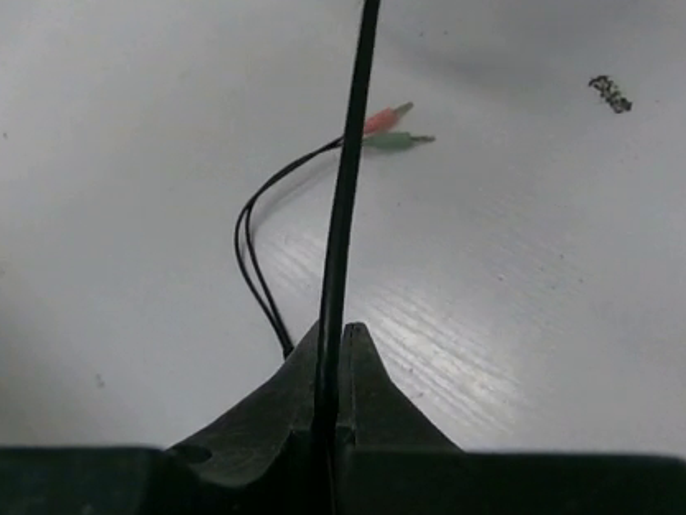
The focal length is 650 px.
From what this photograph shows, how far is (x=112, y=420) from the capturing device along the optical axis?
1.240ft

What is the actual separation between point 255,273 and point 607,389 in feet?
0.659

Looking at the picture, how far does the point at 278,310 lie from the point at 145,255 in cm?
10.1

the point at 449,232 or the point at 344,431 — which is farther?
the point at 449,232

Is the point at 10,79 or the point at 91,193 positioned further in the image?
the point at 10,79

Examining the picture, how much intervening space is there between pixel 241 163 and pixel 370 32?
0.117 meters

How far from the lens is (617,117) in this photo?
345 mm

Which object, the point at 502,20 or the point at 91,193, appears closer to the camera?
the point at 502,20

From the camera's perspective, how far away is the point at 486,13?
0.393 meters

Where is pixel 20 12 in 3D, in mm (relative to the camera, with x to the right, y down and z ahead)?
(-261, -199, 527)

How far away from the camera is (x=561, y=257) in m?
0.330

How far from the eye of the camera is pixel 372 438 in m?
0.081

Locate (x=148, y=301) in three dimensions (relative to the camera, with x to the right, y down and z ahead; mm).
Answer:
(-118, 27, 397)

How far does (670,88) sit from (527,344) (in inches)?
6.36

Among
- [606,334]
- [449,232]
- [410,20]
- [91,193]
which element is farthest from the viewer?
[91,193]

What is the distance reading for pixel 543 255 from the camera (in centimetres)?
33.3

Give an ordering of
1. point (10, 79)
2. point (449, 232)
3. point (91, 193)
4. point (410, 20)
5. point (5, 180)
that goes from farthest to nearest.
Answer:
1. point (10, 79)
2. point (5, 180)
3. point (91, 193)
4. point (410, 20)
5. point (449, 232)

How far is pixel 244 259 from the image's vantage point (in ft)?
1.270

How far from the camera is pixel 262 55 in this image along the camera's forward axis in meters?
0.435

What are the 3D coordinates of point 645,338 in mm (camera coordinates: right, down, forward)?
(146, 39, 305)

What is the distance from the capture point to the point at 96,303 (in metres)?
0.409

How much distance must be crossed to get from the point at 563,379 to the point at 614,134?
13.6 cm
